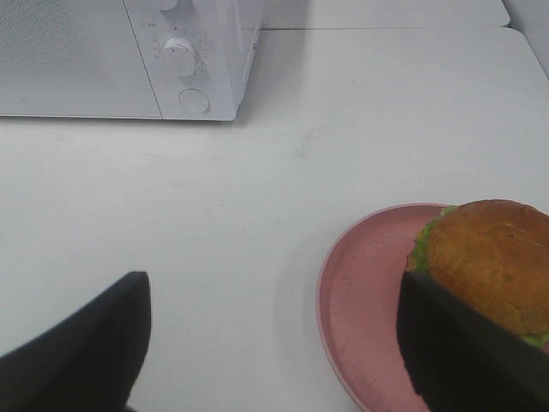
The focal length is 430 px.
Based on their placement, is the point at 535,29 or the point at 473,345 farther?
the point at 535,29

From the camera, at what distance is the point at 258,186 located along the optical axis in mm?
464

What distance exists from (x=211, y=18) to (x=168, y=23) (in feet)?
0.15

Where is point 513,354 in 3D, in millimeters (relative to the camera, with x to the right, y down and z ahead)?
(43, 30, 78)

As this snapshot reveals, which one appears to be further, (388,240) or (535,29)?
(535,29)

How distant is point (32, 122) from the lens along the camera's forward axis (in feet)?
1.85

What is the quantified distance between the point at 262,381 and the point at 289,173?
0.22 meters

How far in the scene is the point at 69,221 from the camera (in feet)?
1.46

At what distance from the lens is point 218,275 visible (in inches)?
15.37

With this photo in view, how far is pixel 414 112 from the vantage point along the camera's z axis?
0.54 metres

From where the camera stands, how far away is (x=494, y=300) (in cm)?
27.6

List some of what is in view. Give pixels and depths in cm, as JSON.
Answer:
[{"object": "burger", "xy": [488, 257], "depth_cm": 28.4}]

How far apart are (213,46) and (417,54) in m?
0.32

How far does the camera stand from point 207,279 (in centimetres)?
38.9

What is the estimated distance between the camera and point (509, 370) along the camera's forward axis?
0.07m

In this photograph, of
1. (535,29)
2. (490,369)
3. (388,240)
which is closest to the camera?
(490,369)

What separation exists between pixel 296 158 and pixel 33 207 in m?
0.29

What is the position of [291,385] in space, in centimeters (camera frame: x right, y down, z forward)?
(1.2, 14.6, 32.2)
